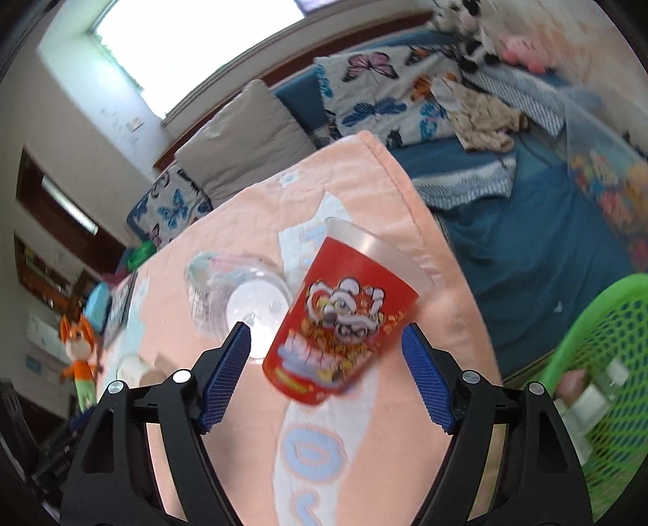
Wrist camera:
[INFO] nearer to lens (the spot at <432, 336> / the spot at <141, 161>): spot at <432, 336>
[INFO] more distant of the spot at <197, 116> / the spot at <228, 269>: spot at <197, 116>
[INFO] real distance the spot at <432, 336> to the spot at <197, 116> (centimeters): 203.8
